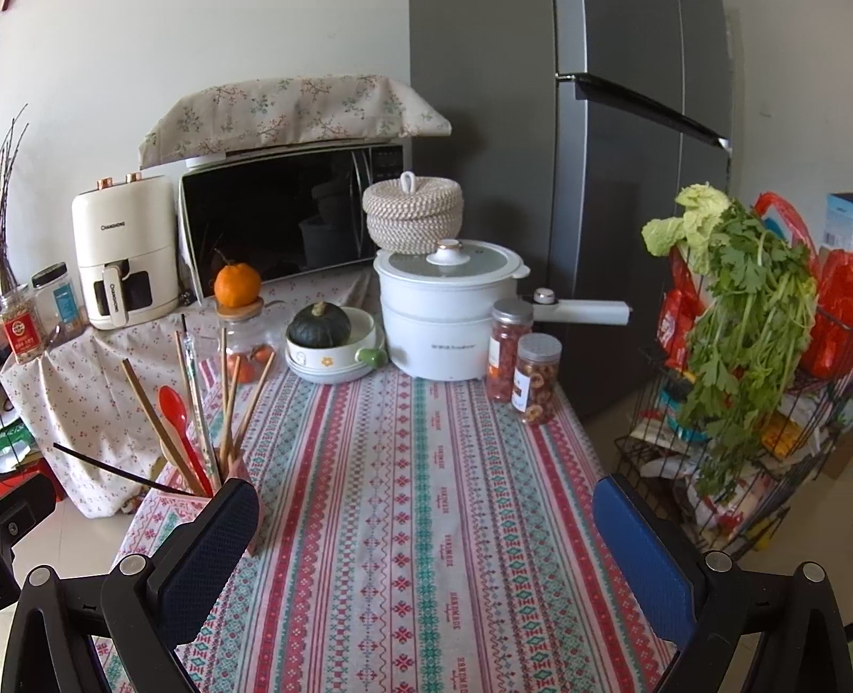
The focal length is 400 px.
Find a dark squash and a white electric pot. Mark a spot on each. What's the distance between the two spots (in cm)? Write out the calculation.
Dark squash: at (319, 325), depth ≈ 61.9 cm
White electric pot: at (448, 319), depth ≈ 57.1 cm
Gap across the image ≈ 20.4 cm
Depth gap = 61.9 - 57.1 = 4.8 cm
Straight-line distance = √(gap across the image² + depth gap²) = √(20.4² + 4.8²) = 21.0 cm
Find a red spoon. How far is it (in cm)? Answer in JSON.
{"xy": [175, 408], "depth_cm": 32.4}
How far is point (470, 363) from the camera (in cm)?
61.7
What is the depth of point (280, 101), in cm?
56.1
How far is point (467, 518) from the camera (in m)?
0.417
